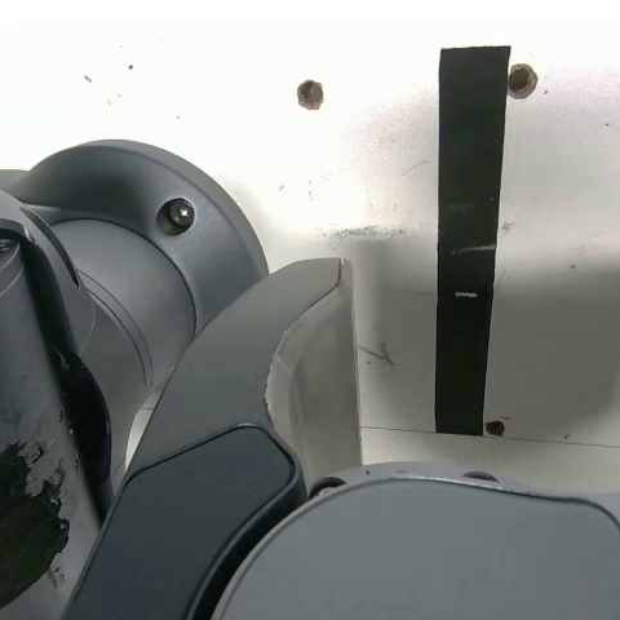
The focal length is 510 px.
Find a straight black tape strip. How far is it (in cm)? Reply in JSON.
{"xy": [472, 71], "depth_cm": 14.9}
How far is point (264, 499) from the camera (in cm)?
6.4
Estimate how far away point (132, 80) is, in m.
0.167
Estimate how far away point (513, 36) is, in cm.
14.2
